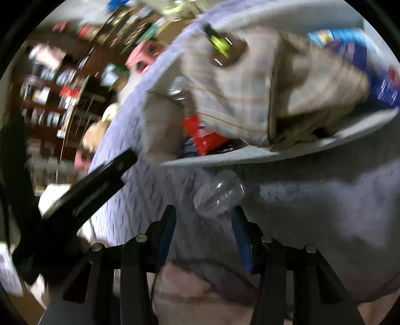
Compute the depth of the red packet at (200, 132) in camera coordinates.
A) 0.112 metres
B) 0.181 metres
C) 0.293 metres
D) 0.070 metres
B

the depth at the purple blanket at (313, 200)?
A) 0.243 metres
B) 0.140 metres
B

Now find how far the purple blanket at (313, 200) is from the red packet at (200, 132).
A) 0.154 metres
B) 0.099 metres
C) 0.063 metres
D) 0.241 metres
A

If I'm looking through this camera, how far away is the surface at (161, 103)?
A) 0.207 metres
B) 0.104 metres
A

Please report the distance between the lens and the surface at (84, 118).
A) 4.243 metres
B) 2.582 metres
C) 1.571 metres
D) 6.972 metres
C

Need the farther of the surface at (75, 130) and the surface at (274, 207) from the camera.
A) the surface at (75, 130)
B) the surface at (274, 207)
A

